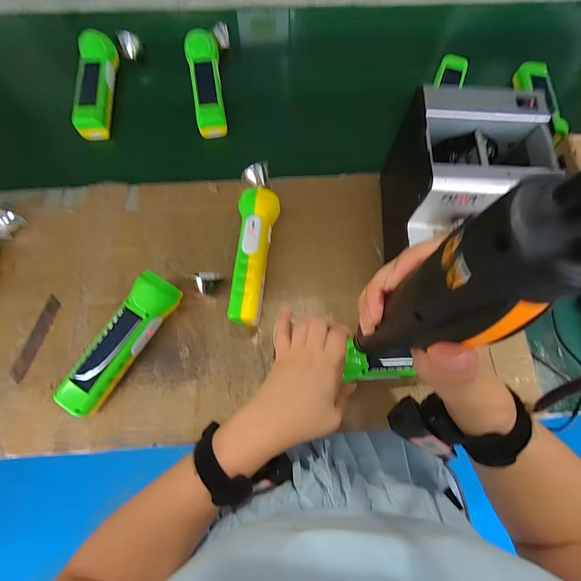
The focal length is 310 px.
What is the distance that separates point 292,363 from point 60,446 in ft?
0.882

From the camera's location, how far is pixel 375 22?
84.2cm

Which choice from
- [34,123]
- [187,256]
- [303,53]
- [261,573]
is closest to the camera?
[261,573]

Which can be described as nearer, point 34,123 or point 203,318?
point 203,318

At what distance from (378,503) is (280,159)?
3.346 ft

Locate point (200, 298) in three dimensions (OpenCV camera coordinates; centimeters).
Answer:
(-11.0, 1.0, 37.5)

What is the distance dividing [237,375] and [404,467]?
0.233m

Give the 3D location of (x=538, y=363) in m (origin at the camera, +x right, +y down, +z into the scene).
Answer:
(0.299, 0.088, 0.369)

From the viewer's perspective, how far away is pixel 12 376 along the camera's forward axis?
34.9 centimetres

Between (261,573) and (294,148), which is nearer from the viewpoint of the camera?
(261,573)

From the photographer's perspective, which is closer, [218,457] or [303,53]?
[218,457]

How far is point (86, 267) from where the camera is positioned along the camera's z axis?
395mm

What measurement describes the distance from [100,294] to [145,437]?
182mm

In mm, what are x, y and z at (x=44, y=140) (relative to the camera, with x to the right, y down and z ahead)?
(-578, -353, 719)

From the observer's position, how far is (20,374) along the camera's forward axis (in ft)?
1.150

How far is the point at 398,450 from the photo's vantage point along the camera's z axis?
394 millimetres

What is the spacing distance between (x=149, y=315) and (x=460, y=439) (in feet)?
1.048

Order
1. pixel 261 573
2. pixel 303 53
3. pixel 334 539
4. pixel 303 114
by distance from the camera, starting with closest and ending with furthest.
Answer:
pixel 261 573
pixel 334 539
pixel 303 53
pixel 303 114

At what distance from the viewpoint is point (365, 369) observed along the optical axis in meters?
0.324

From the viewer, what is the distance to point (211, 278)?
1.234 feet

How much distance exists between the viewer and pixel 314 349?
0.306 meters

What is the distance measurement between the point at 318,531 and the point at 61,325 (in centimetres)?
36.2

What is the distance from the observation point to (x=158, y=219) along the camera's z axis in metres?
0.419
